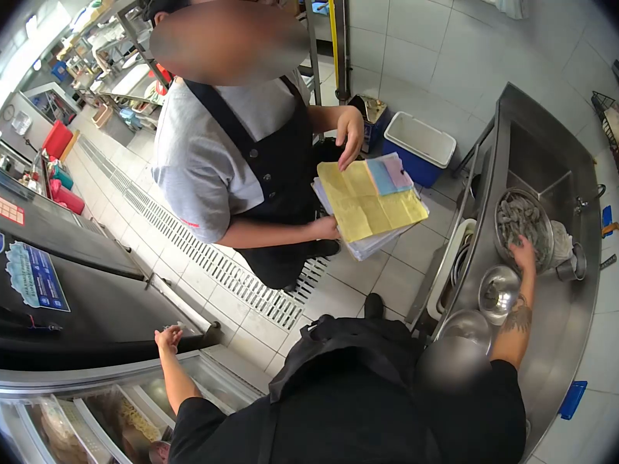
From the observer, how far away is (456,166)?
1396mm

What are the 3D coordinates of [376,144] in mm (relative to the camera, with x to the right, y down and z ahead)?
(466, -621, 1564)

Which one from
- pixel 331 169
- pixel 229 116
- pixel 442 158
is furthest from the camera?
pixel 442 158

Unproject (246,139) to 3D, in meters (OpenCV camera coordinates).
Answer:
(-0.106, -0.156, 0.373)

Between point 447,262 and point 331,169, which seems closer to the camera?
point 331,169

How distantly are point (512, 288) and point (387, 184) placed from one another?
55.7 cm

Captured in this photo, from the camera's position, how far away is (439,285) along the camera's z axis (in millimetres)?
887

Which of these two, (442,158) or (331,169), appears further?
(442,158)

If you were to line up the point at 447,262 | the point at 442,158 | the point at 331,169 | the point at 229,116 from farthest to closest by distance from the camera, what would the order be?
the point at 442,158
the point at 447,262
the point at 331,169
the point at 229,116

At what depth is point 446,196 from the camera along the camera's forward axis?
1.51 meters

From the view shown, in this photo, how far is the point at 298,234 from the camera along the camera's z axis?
56.6cm

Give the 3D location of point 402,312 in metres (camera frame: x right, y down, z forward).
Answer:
(0.563, 0.486, 1.322)

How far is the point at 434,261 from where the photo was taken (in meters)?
1.33

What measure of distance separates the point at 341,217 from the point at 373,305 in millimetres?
1008

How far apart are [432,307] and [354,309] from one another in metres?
0.59

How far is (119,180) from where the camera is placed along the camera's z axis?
207.6 cm

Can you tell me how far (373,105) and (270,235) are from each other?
1312mm

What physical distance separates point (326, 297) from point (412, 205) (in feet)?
3.12

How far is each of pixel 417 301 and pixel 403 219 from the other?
2.817 ft

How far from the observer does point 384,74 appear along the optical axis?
1.20 metres

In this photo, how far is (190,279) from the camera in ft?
5.30

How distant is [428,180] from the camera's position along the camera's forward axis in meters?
1.51
